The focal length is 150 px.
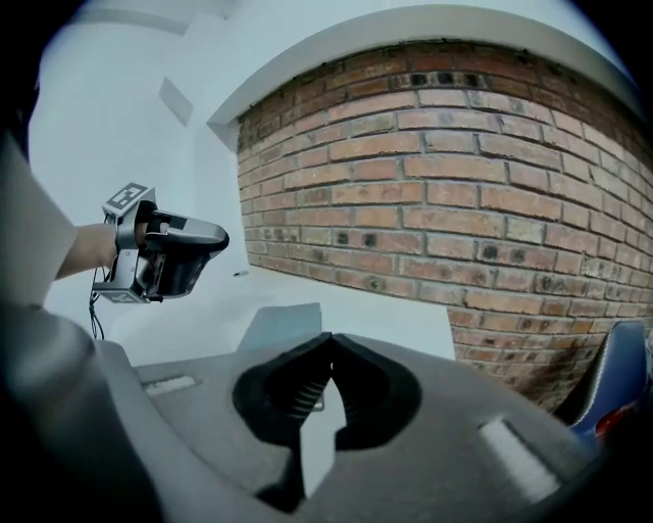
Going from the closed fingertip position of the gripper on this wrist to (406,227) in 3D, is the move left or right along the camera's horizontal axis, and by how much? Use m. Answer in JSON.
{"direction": "right", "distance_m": 0.188}

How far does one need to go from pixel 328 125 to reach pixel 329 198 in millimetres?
217

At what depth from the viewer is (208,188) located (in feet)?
1.689

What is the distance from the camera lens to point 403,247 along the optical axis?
35.5 centimetres

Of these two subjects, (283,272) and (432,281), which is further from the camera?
(283,272)

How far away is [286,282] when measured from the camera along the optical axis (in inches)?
20.39

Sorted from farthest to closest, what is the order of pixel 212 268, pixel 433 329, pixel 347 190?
pixel 212 268
pixel 347 190
pixel 433 329

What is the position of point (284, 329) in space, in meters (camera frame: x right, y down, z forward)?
(-0.096, 0.151, 0.301)

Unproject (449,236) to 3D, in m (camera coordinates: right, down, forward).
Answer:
(0.269, -0.048, 0.297)

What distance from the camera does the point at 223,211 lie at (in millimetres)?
588

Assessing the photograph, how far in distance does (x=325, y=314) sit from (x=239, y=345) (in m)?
0.197

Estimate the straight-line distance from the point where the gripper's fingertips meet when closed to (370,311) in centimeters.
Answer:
27.7

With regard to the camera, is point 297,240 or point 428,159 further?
point 297,240

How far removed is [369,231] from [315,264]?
0.207 meters

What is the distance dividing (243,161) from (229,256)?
0.430 metres

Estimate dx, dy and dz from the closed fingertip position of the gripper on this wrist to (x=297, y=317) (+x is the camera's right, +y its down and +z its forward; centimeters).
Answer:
(-6.8, 8.5, 23.5)

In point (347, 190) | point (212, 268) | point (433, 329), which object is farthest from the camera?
point (212, 268)

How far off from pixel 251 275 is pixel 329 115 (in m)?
0.614

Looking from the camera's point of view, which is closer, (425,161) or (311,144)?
(425,161)

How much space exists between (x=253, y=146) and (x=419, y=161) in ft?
2.000

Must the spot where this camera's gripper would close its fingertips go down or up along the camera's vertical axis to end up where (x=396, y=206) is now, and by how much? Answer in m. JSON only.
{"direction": "up", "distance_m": 0.173}

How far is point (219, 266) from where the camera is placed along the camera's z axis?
1.978 feet

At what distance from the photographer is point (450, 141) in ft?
0.784

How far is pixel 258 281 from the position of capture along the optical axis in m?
0.527

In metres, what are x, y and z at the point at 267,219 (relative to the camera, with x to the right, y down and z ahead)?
(-0.239, -0.149, 0.565)

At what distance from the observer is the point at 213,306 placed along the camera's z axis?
0.366m

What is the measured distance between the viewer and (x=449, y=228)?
0.961 feet
